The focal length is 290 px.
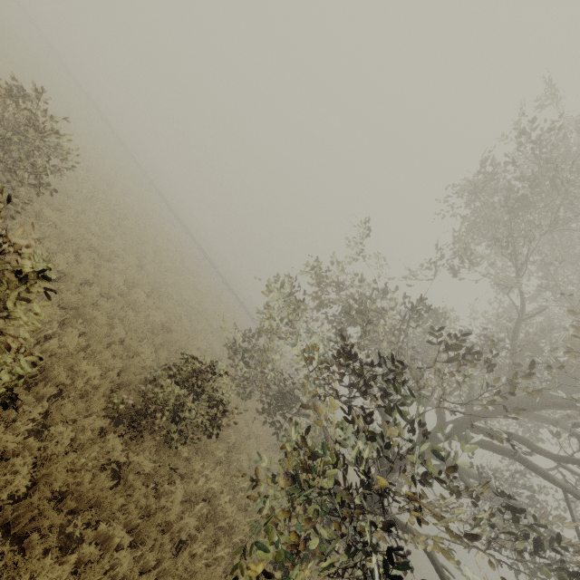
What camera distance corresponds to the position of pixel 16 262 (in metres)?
3.53

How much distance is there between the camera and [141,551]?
18.2 ft

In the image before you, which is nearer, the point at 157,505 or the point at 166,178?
the point at 157,505

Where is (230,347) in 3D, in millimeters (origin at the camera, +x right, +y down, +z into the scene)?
(-2213, 2146, 10812)

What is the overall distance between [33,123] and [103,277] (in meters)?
5.23

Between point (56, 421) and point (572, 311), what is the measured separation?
1015cm

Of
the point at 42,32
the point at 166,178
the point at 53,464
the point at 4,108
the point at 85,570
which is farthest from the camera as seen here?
the point at 166,178

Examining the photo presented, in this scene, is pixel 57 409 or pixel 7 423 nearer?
pixel 7 423

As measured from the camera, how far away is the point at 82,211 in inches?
504

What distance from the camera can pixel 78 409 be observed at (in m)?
6.06

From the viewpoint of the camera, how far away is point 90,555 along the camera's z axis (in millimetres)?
4727

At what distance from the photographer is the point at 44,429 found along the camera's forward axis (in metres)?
5.55

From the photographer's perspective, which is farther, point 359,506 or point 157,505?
point 157,505

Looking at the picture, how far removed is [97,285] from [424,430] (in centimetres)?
1054

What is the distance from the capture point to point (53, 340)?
22.2 ft

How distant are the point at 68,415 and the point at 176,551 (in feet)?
12.7

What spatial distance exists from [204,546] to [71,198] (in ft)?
45.2

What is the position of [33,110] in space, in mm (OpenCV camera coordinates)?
(-6093, -4282, 6902)

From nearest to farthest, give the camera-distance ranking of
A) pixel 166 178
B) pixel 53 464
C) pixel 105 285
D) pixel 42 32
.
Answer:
pixel 53 464 < pixel 105 285 < pixel 42 32 < pixel 166 178

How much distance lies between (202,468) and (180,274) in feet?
44.6

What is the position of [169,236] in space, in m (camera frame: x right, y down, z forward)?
(-10.44, -4.57, 25.02)

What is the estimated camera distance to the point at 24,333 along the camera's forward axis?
3.54 metres

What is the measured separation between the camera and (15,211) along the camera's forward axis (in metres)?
7.60
